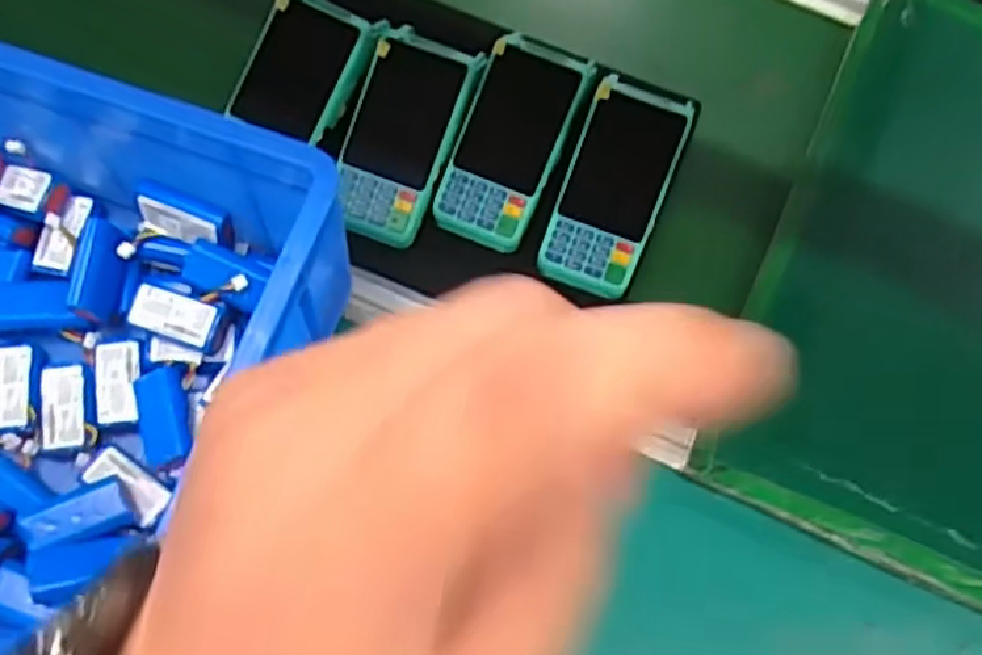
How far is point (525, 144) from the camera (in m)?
0.623
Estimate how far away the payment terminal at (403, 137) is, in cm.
63.1
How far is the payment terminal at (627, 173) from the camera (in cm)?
62.0
